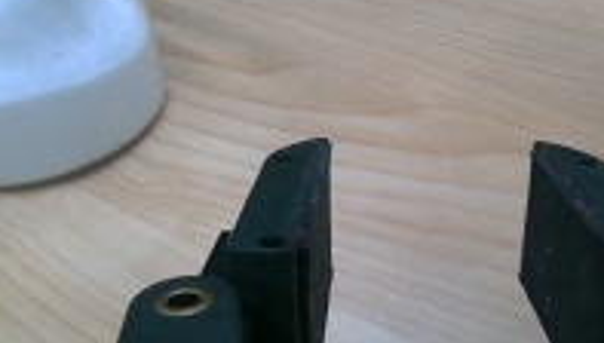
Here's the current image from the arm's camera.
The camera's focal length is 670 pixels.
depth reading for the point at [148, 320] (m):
0.069
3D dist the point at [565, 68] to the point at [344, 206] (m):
0.101
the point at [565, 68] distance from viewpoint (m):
0.228
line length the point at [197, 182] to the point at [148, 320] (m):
0.133
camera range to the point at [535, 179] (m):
0.097
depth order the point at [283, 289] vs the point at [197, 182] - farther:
point at [197, 182]
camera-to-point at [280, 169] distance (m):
0.096
